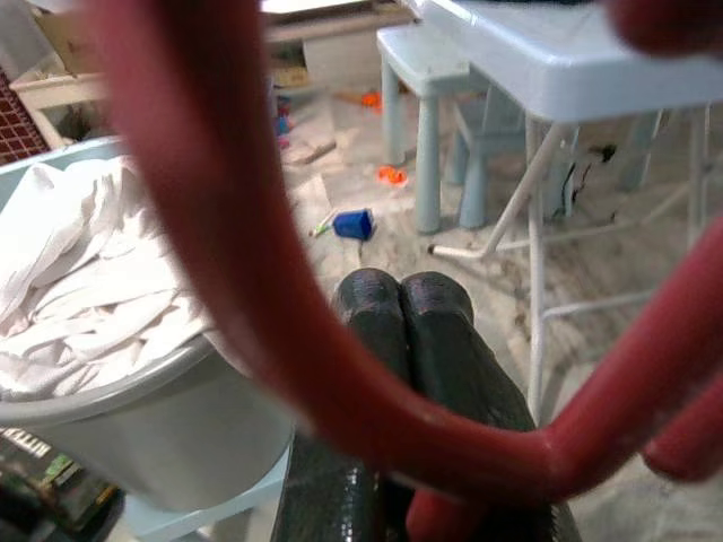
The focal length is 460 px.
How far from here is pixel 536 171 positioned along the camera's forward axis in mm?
743

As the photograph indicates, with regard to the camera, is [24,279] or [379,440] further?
[24,279]

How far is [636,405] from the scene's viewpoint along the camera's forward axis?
63 mm

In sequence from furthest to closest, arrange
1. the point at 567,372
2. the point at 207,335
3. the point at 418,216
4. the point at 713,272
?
the point at 418,216 > the point at 567,372 > the point at 207,335 > the point at 713,272

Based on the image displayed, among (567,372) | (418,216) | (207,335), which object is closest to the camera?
(207,335)

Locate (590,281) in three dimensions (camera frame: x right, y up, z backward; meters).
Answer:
(0.588, -0.026, -1.173)

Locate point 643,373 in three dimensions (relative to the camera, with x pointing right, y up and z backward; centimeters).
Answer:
(3.9, -1.4, -6.2)

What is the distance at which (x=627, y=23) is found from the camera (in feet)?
0.192

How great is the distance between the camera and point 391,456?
6.3 centimetres

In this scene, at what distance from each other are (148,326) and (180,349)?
44 mm

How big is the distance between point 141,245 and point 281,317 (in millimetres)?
438

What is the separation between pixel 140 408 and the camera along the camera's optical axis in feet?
1.207

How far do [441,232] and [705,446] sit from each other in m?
1.326

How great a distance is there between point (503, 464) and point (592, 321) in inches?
45.68

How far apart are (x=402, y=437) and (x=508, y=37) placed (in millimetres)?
398

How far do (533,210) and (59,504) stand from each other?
995 millimetres

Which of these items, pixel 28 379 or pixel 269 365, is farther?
pixel 28 379

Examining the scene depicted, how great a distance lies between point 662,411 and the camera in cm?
6.1

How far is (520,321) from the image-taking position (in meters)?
1.112

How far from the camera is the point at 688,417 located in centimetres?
7.6

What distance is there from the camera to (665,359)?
60 mm

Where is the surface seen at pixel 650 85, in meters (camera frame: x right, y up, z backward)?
(0.198, 0.129, -0.311)

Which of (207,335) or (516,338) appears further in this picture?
(516,338)
